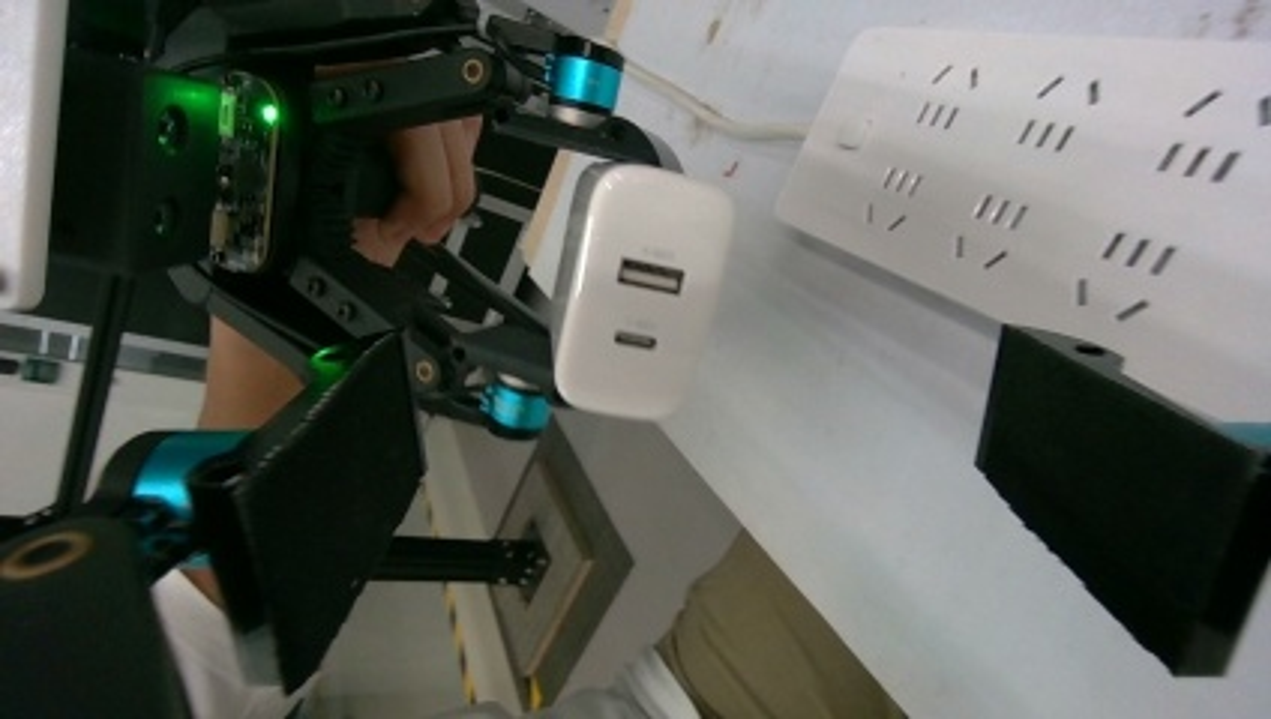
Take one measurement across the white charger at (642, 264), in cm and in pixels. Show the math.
True size ~ 5.0 cm
Endpoints: (612, 416), (662, 169)
Size in the image = sqrt((662 - 612)**2 + (416 - 169)**2) = 252 px
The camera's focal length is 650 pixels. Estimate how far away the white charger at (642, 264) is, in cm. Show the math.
Depth = focal length * true size / size in the image = 650 * 5.0 / 252 = 12.9 cm
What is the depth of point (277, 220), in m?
0.169
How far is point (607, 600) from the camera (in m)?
1.398
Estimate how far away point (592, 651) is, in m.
1.404
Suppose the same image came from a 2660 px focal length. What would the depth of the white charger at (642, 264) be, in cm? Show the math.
Depth = focal length * true size / size in the image = 2660 * 5.0 / 252 = 52.8 cm
